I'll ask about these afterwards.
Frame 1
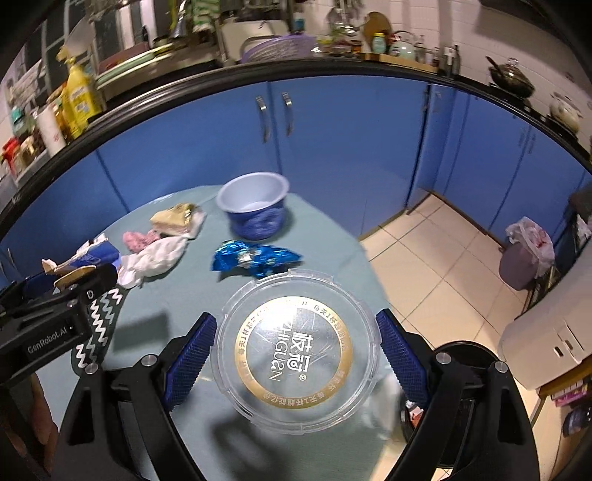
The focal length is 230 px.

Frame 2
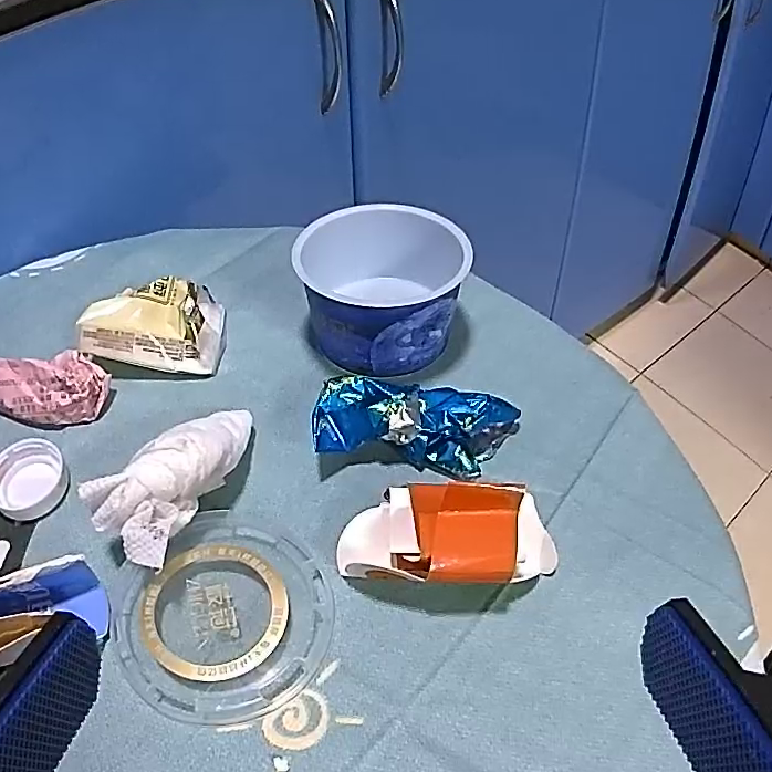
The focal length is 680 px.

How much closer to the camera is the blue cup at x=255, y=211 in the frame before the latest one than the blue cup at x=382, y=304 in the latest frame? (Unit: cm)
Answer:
5.8 centimeters
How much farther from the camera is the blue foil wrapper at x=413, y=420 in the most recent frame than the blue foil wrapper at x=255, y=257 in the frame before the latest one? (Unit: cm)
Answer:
5.5 centimeters
